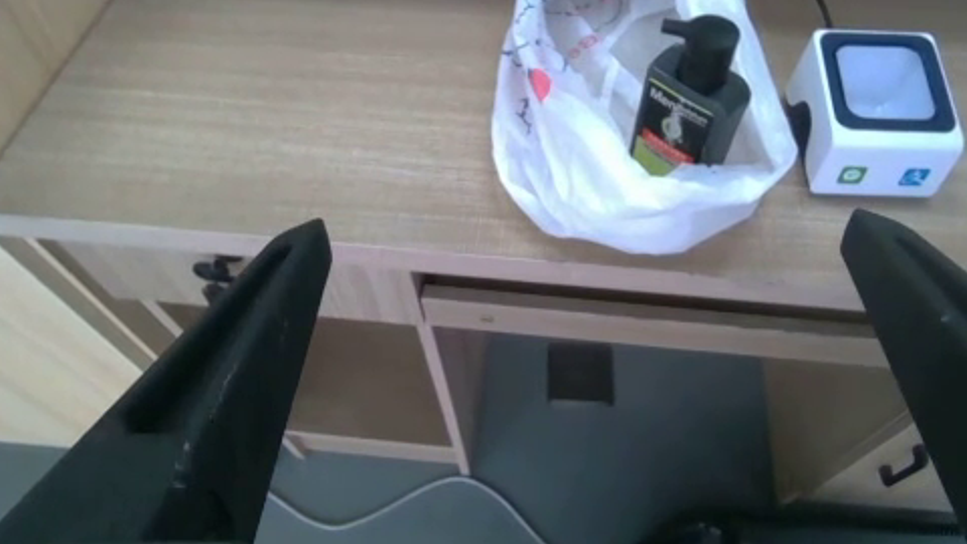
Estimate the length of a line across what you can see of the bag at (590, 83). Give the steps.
Real size ≈ 19.6 cm
Edges: (492, 116), (754, 29)
Size in the image = √((754 - 492)² + (116 - 29)²) = 276 px
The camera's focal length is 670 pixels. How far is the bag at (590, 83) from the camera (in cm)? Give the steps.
Depth = focal length × real size / size in the image = 670 × 19.6 / 276 = 47.6 cm
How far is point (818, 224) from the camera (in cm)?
47.9
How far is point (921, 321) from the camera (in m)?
0.108
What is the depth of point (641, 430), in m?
1.115
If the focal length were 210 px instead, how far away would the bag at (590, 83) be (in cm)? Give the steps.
Depth = focal length × real size / size in the image = 210 × 19.6 / 276 = 14.9 cm
